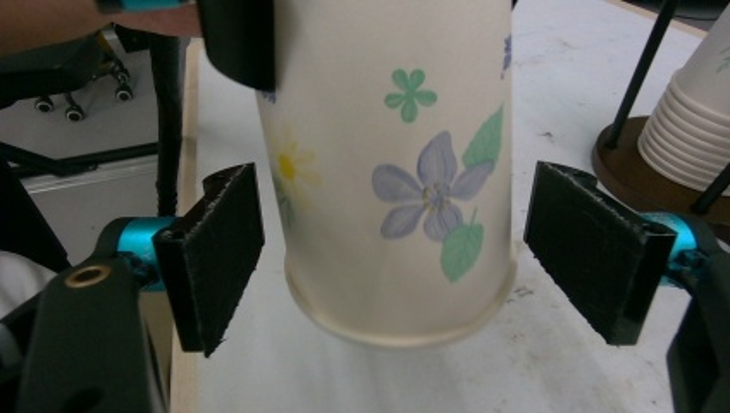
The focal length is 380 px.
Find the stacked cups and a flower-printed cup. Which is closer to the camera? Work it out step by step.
Stacked cups: at (689, 129), depth ≈ 20.7 cm
Flower-printed cup: at (396, 164), depth ≈ 8.4 cm
Depths: 8.4 < 20.7
Answer: flower-printed cup
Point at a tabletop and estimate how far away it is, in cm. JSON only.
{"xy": [560, 86], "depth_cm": 33.2}
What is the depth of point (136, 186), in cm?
134.3
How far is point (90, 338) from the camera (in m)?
0.053
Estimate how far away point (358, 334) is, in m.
0.107
